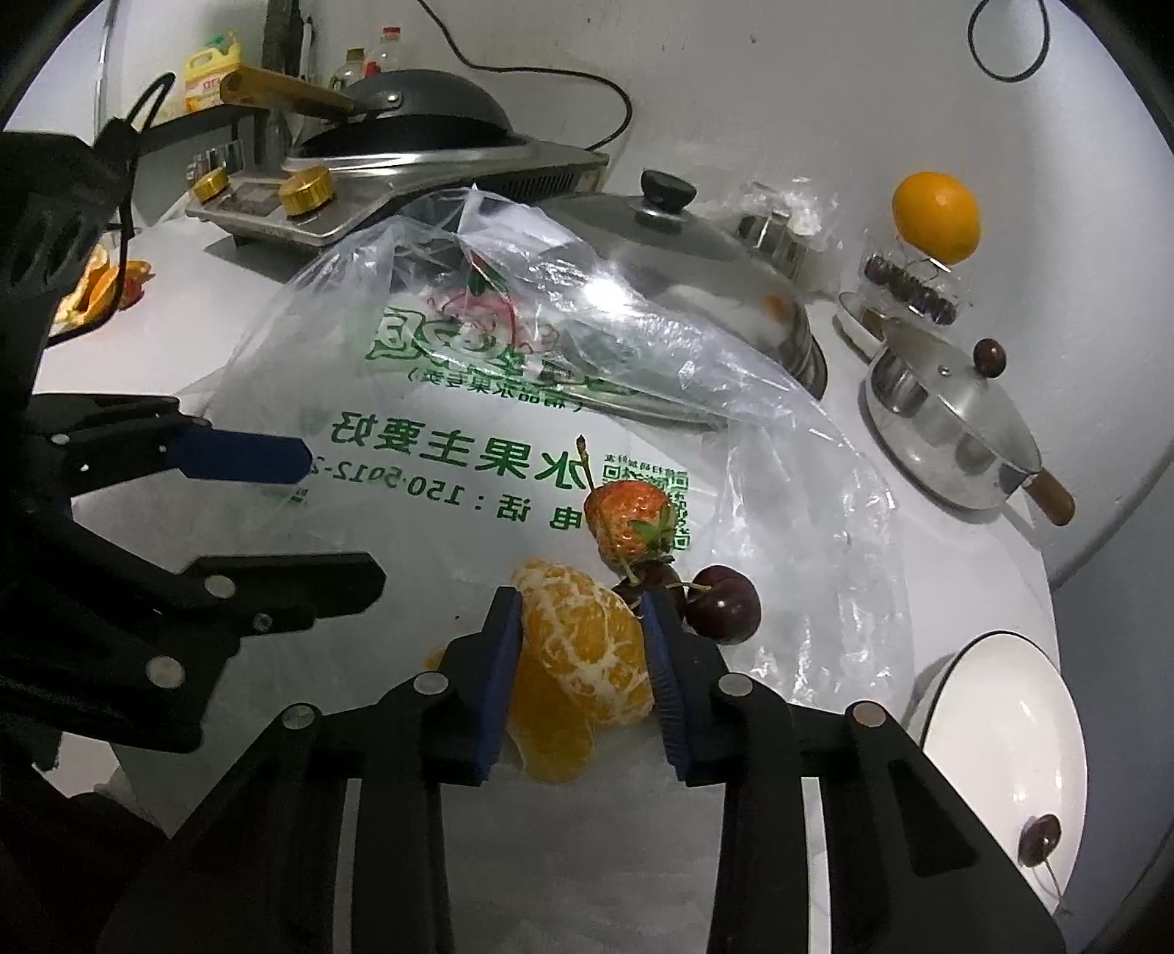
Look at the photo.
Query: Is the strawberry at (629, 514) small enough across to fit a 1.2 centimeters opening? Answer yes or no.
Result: No
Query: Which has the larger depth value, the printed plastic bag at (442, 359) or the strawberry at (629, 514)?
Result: Probably the printed plastic bag.
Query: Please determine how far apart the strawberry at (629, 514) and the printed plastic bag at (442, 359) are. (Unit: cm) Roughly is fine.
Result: They're about 14 centimeters apart.
